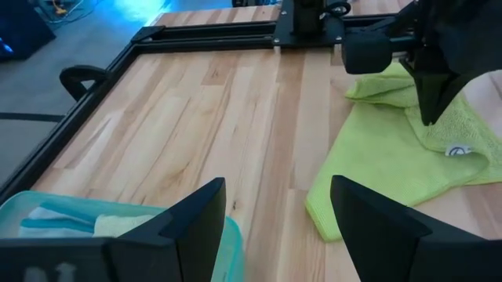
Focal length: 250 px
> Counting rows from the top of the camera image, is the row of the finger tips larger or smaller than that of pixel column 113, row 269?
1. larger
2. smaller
2
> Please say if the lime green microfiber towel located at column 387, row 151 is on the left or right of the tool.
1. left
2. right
2
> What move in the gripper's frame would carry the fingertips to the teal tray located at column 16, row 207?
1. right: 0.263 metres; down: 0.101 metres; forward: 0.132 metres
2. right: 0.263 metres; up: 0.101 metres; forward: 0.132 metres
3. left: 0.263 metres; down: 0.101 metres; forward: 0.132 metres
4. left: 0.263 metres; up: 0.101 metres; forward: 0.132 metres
3
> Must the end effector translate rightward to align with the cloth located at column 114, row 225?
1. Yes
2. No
2
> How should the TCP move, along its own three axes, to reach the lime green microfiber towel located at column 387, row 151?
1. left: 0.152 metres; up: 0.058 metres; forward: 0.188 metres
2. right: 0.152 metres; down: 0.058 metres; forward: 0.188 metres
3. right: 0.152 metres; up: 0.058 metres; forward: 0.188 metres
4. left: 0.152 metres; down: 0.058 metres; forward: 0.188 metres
2
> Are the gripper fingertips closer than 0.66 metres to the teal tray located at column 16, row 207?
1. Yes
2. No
1
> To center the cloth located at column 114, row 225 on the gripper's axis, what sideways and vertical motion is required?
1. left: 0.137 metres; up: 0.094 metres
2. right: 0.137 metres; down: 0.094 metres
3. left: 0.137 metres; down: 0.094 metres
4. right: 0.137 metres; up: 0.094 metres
3
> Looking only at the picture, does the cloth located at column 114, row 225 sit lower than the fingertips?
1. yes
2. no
1
